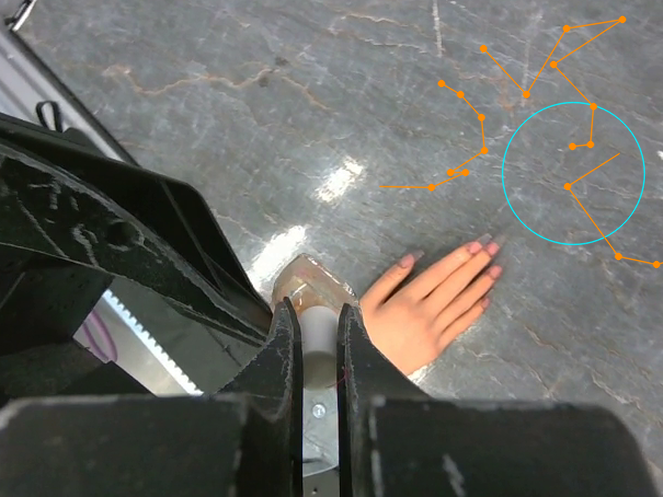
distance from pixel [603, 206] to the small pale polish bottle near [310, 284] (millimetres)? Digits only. 329
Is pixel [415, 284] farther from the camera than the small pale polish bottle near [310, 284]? Yes.
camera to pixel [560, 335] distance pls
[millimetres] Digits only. 387
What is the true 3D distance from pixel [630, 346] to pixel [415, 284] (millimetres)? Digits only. 197
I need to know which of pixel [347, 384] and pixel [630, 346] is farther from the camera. pixel [630, 346]
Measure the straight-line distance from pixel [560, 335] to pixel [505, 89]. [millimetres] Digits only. 230
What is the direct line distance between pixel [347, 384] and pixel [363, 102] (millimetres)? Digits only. 377
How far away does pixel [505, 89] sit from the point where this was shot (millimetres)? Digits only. 392
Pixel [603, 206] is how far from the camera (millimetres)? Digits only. 377
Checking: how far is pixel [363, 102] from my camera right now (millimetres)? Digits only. 419
